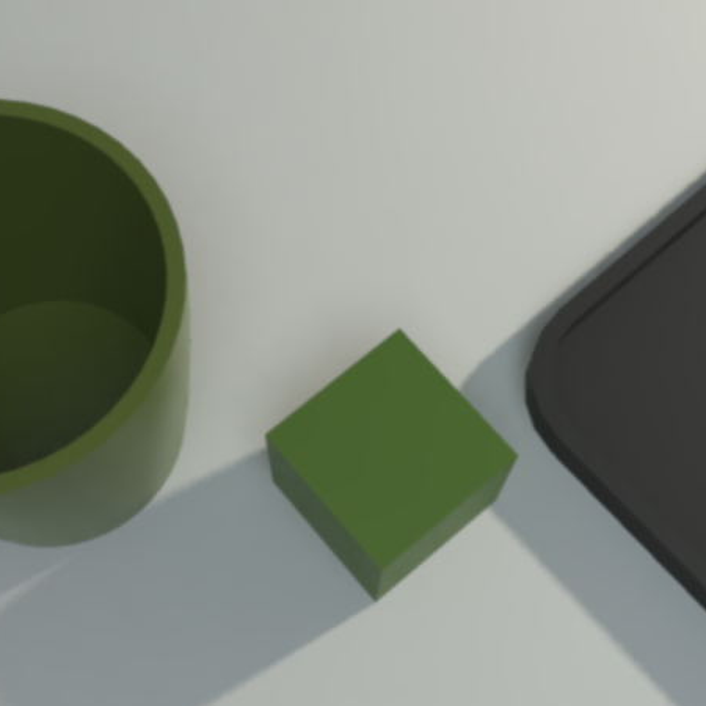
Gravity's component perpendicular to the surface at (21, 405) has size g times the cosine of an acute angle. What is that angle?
About 0 degrees

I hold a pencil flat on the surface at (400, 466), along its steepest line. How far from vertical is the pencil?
About 90 degrees

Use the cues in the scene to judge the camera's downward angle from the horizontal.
About 69 degrees

